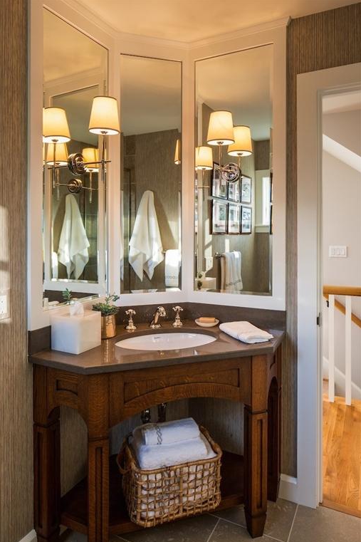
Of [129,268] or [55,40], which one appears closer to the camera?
[55,40]

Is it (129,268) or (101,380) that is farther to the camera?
(129,268)

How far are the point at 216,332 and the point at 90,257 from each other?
0.78m

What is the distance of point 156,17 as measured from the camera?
2025 millimetres

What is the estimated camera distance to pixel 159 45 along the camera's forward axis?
2.26 m

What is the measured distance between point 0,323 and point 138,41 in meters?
1.68

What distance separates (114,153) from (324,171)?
2757 millimetres

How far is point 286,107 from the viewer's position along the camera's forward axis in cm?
212

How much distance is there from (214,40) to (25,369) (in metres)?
1.98

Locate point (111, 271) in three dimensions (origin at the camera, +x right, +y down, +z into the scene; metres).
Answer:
(-0.38, 0.00, 2.20)

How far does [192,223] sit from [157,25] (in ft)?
3.47

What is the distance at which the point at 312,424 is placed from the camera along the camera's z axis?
6.88 feet

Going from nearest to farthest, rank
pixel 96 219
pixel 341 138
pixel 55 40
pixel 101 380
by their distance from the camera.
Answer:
1. pixel 101 380
2. pixel 55 40
3. pixel 96 219
4. pixel 341 138

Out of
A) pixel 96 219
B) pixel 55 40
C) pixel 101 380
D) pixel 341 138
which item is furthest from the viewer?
pixel 341 138

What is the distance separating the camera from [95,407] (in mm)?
1528

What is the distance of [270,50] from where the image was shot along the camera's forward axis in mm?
2136

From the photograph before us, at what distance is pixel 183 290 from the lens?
7.80ft

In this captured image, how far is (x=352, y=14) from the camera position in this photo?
6.43 feet

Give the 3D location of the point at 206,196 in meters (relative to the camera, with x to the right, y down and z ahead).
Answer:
(0.15, -0.43, 2.35)

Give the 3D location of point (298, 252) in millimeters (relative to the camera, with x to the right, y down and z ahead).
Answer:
(616, -96, 2095)

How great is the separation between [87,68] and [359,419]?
3.14m

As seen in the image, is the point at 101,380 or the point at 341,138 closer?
the point at 101,380

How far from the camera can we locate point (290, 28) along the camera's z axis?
6.88 feet
